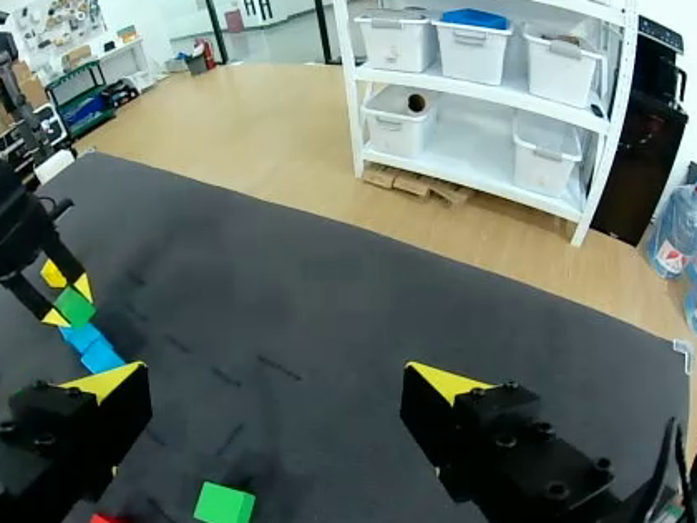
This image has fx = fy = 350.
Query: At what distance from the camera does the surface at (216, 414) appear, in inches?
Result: 10.1 inches.
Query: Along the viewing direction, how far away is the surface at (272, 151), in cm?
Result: 196.2 centimetres.
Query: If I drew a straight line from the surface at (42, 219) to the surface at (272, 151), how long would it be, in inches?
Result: 74.1 inches.
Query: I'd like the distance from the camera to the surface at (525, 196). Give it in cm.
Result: 129.0 centimetres.
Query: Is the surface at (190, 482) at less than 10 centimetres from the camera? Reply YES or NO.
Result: NO.
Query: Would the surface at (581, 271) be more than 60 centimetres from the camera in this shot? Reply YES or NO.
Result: YES.
